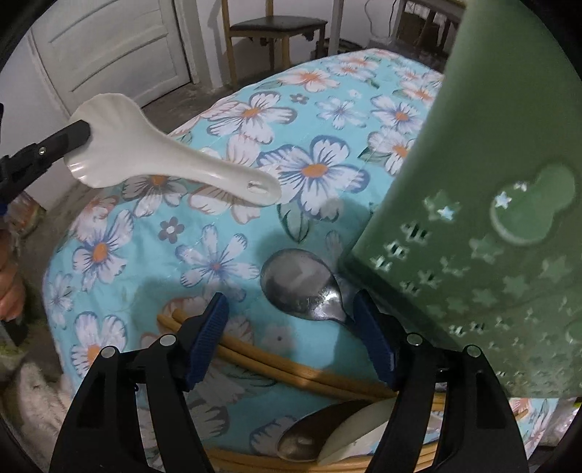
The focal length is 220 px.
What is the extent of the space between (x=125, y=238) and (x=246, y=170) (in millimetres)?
104

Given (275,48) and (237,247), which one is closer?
(237,247)

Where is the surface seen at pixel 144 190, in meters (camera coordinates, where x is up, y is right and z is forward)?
(0.040, -0.115, 0.150)

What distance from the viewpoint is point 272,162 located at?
160 mm

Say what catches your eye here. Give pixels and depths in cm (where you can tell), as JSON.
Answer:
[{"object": "metal spoon", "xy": [298, 280], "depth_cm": 12.9}, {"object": "white spoon", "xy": [360, 422]}, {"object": "green utensil holder", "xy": [491, 218]}]

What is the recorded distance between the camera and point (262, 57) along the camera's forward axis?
1.032 m

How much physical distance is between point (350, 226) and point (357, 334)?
6.9cm

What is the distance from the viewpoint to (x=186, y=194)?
14.7 centimetres

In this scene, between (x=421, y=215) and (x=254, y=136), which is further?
(x=254, y=136)

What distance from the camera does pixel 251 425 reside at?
92 millimetres

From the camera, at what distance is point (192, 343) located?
74mm

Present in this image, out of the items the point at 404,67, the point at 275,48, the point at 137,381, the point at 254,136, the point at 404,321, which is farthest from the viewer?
the point at 275,48

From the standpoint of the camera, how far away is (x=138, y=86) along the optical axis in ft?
2.887

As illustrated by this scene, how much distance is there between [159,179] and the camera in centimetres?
15.3

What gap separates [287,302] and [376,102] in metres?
0.229

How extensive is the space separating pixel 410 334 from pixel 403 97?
278 millimetres

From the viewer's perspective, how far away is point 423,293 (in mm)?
93

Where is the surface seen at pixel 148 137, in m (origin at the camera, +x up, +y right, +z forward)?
(0.067, -0.091, 0.113)
